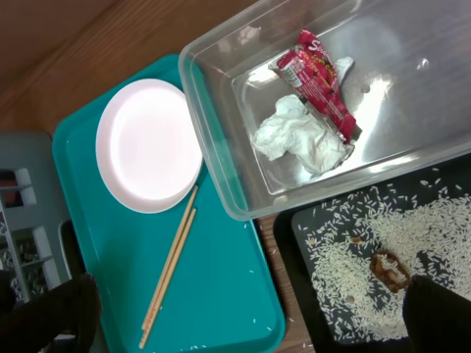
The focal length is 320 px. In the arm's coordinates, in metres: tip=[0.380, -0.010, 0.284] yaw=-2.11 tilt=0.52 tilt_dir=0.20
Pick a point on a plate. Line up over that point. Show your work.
Plate: at (149, 158)
Where the gripper would land: (342, 194)
Gap right in the picture: about -0.273 m
Gap up in the picture: about 0.039 m
Picture right, in the arm's axes = (cos(yaw), sin(yaw)) = (cos(-2.11), sin(-2.11)) = (-0.513, -0.858)
Picture up, in the arm's axes = (-sin(yaw), cos(yaw)) = (0.858, -0.513)
Move = gap right * picture right + gap up * picture up = -0.273 * (-0.513, -0.858) + 0.039 * (0.858, -0.513) = (0.174, 0.214) m
New position = tip + move = (0.380, -0.010) + (0.174, 0.214) = (0.554, 0.204) m
Distance to move = sqrt(0.174^2 + 0.214^2) = 0.276 m
Already lined up (within 0.02 m)? 0.276 >= 0.02, so no
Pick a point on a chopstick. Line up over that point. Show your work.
Chopstick: at (186, 221)
Where the gripper would land: (342, 194)
Gap right in the picture: about -0.208 m
Gap up in the picture: about -0.048 m
Picture right, in the arm's axes = (cos(yaw), sin(yaw)) = (cos(-2.11), sin(-2.11)) = (-0.513, -0.858)
Picture up, in the arm's axes = (-sin(yaw), cos(yaw)) = (0.858, -0.513)
Move = gap right * picture right + gap up * picture up = -0.208 * (-0.513, -0.858) + (-0.048) * (0.858, -0.513) = (0.066, 0.203) m
New position = tip + move = (0.380, -0.010) + (0.066, 0.203) = (0.446, 0.193) m
Distance to move = sqrt(0.066^2 + 0.203^2) = 0.213 m
Already lined up (within 0.02 m)? 0.213 >= 0.02, so no
